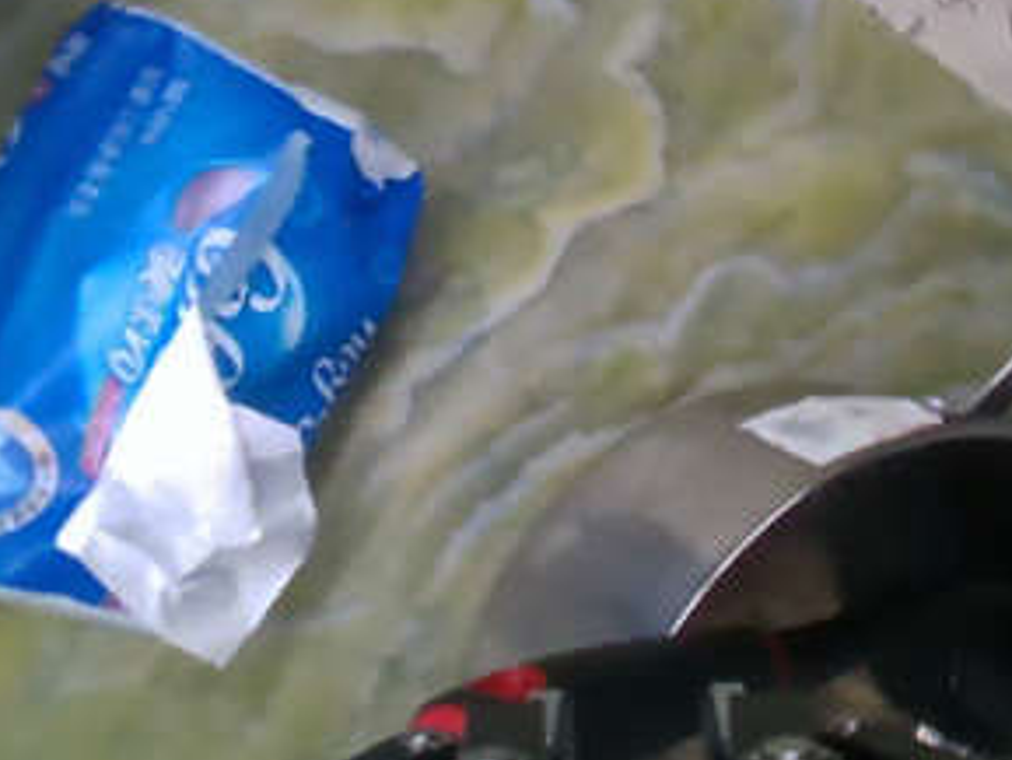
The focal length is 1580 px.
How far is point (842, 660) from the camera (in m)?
0.452
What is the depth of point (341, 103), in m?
0.454
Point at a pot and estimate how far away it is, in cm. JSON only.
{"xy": [786, 506], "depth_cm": 39.7}
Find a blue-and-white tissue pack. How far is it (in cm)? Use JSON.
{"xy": [148, 295], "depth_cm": 39.3}
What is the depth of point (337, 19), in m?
0.449
